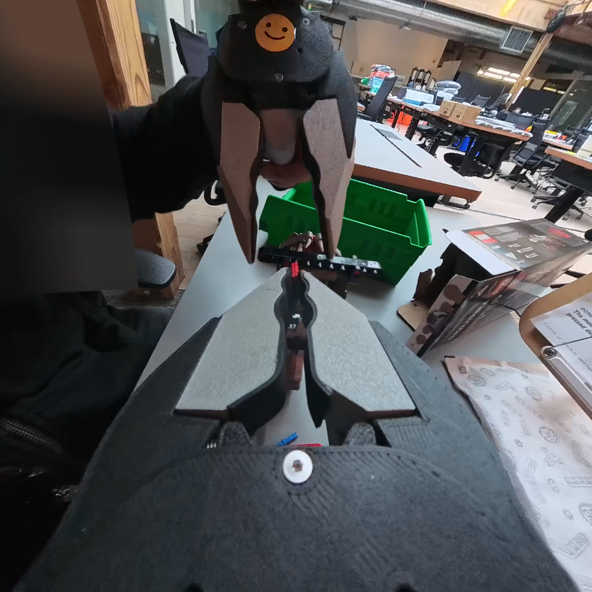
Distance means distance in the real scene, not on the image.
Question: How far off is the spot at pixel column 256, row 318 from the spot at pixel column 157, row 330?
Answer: approx. 42.4 centimeters

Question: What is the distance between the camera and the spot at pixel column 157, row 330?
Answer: approx. 44.6 centimeters

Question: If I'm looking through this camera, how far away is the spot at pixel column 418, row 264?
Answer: approx. 54.4 centimeters

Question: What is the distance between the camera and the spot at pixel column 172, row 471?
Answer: approx. 4.9 centimeters

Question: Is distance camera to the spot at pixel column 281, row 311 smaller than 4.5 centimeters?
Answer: nope

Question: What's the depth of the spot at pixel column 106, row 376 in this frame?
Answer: approx. 27.2 centimeters

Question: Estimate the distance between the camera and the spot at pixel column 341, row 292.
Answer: approx. 18.2 centimeters

